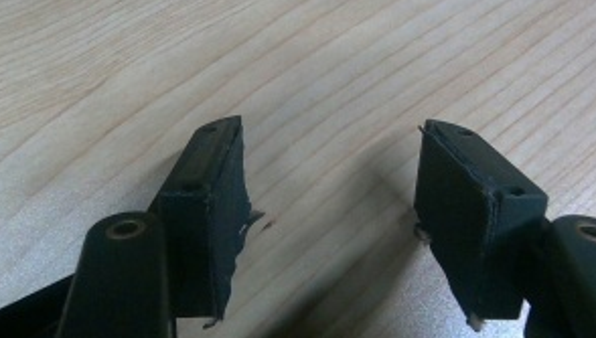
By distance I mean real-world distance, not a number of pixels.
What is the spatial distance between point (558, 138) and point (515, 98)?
1.6 cm

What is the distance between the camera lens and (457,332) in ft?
0.334

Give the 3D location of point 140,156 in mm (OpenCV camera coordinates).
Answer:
(-40, -3, 112)

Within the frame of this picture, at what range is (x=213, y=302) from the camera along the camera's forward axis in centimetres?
7.6

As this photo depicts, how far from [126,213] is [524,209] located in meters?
0.062

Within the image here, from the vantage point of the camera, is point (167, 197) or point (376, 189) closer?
point (167, 197)

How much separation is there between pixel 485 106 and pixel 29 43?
13.1cm

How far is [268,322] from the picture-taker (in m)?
0.100

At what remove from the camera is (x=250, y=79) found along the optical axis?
12.2 cm

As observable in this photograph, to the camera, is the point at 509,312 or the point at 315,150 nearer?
the point at 509,312

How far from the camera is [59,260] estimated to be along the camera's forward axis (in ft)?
0.335

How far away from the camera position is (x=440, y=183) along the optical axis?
8.3cm

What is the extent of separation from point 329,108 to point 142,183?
0.173ft

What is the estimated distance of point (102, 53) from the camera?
0.122 metres

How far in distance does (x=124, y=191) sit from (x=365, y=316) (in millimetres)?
65

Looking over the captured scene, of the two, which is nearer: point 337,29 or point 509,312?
point 509,312

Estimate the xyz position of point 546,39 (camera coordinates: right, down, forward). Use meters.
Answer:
(0.077, -0.040, 0.134)

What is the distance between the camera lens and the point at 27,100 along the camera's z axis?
116 millimetres

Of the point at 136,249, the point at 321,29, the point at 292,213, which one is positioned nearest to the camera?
the point at 136,249

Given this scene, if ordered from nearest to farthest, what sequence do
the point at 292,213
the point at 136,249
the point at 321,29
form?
1. the point at 136,249
2. the point at 292,213
3. the point at 321,29

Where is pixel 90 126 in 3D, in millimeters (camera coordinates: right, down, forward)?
(-55, -11, 114)

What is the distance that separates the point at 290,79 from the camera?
0.123 metres

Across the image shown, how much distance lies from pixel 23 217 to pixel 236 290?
5.4 centimetres
